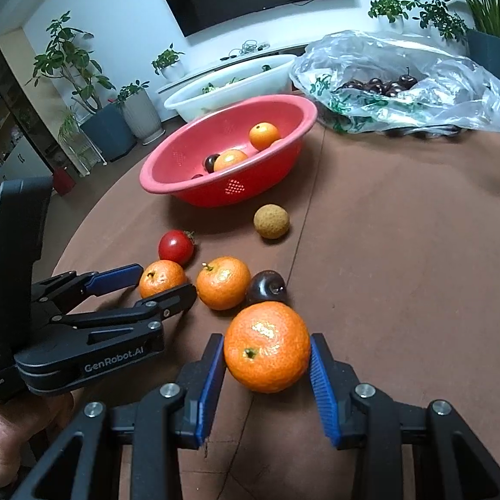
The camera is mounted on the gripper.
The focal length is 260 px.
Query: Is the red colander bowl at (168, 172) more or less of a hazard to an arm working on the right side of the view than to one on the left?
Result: Less
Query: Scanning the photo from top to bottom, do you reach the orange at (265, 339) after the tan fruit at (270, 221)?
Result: Yes
